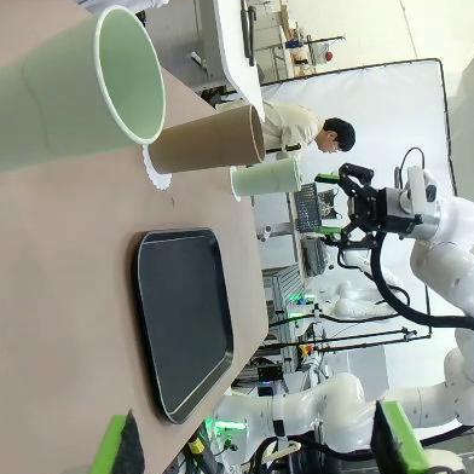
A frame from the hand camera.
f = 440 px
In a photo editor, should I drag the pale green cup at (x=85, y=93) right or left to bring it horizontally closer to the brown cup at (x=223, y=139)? right
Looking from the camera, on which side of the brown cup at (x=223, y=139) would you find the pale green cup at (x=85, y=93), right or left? left
